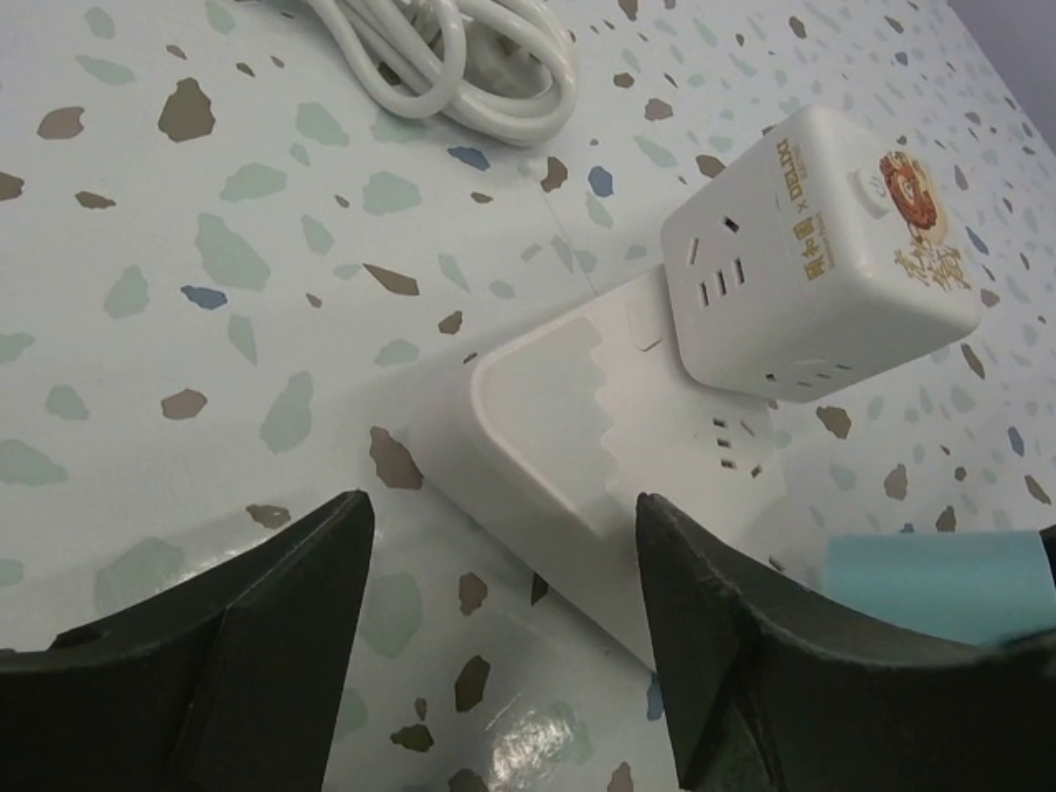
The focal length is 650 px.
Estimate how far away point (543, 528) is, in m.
0.154
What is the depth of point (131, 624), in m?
0.076
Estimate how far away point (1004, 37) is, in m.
0.542
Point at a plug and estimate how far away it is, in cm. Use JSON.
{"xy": [815, 264], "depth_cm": 14.4}
